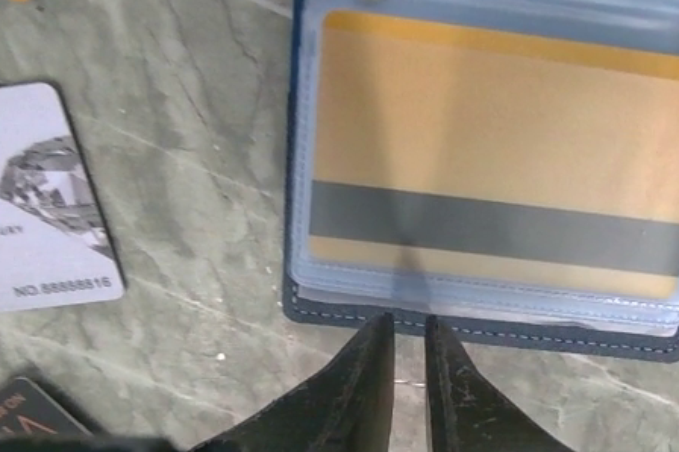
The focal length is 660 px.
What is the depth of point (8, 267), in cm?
16.2
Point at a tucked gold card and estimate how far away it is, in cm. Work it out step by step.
Position in the image: (516, 147)
Edges: (502, 280), (530, 37)
Apparent size = √((530 − 502)² + (280 − 37)²) = 245 px
Physical size ≈ 5.3 cm
Depth = focal length × physical size ÷ apparent size = 660 × 5.3 ÷ 245 = 14.3 cm
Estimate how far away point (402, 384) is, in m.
0.177
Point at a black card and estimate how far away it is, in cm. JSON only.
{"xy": [20, 413], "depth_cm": 17.6}
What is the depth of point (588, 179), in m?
0.142
